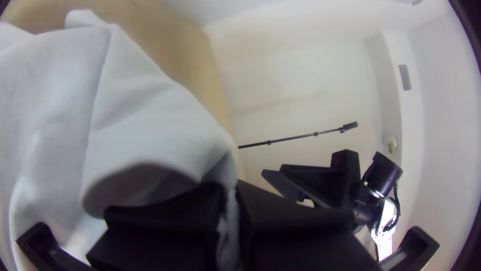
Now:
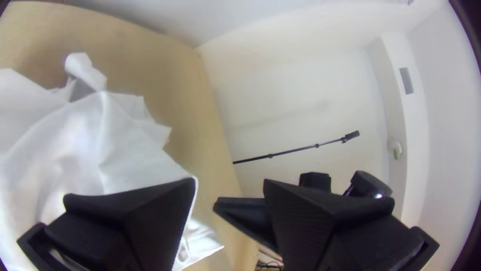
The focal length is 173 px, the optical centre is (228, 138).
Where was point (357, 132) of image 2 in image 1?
[355, 123]
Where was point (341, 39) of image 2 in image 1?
[345, 31]
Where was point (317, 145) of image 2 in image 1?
[316, 134]
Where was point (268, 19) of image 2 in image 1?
[276, 5]
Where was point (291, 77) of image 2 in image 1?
[292, 64]
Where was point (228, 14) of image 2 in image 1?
out of view
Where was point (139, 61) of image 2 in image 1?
[150, 34]
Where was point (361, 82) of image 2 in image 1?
[361, 74]
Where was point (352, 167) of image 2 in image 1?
hidden
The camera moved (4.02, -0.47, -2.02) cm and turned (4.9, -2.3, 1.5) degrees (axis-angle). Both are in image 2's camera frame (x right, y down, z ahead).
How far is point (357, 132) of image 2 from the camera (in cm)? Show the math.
Match in image 1: (355, 123)
Lens distortion: too large to triangulate
Estimated depth ~ 86.2 cm
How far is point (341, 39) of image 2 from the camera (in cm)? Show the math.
Match in image 1: (345, 31)
Lens distortion: too large to triangulate
Estimated depth ~ 94.2 cm
